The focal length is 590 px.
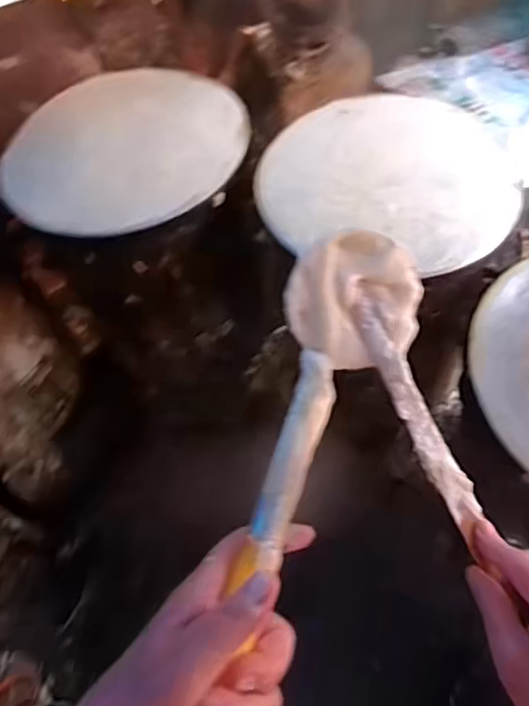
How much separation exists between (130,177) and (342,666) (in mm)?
1052

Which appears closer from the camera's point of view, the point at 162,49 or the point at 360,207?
the point at 360,207

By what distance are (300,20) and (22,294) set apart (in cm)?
68.0

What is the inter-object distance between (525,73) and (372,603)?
1146mm

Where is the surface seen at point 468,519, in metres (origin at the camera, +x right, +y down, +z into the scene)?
(0.148, 0.116, 0.432)

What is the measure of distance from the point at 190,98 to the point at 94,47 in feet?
1.409

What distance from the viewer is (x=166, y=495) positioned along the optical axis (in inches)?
54.56

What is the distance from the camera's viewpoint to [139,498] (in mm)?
1428

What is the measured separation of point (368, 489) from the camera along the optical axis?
4.465 feet

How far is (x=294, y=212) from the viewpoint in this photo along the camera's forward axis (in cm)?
81.3

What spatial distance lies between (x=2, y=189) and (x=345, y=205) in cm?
50.9

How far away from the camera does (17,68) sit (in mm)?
1149

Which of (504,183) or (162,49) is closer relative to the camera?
(504,183)

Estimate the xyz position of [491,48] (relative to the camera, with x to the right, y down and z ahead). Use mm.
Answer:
(488, -654, 1135)

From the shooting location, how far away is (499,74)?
3.613ft

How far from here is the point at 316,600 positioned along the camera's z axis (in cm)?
135.4

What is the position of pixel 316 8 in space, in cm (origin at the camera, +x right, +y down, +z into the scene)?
(9.3, -62.5, 98.2)

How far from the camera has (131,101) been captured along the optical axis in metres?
0.892

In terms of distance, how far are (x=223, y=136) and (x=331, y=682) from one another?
3.581 ft

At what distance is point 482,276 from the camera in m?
0.819
